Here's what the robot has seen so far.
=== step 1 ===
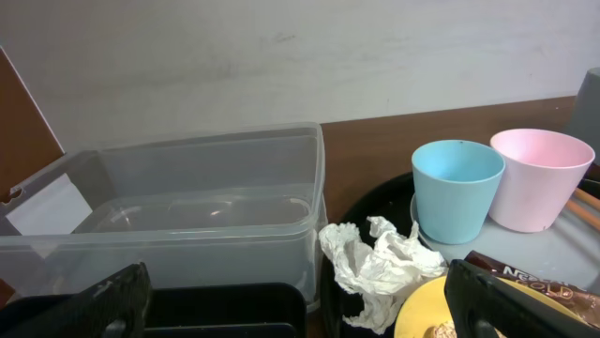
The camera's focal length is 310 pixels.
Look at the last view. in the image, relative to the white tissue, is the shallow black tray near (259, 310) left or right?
left
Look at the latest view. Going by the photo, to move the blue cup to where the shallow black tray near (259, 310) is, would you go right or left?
left
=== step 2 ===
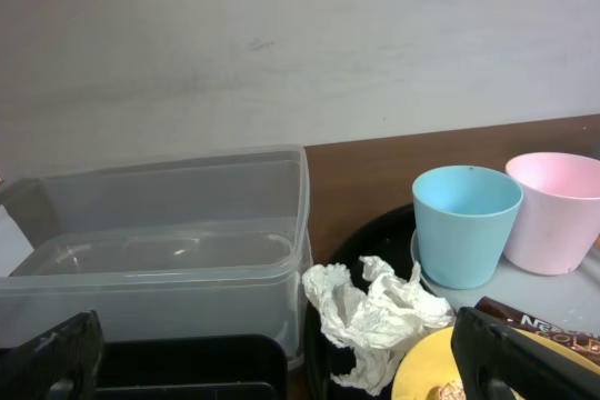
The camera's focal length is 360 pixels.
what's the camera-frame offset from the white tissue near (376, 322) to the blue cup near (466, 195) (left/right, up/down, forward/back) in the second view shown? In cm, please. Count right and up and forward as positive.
[9.2, 8.5, 6.3]
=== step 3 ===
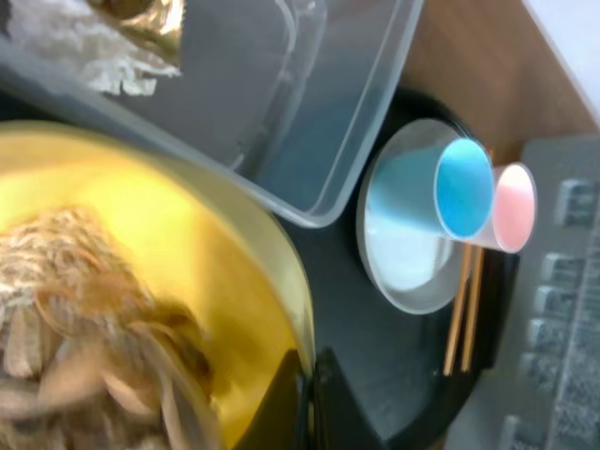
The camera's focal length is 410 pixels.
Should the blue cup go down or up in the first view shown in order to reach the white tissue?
down
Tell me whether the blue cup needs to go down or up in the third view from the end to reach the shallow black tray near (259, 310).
down
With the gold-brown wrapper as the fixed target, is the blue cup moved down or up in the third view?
up
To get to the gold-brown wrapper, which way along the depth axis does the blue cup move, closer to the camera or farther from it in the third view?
closer
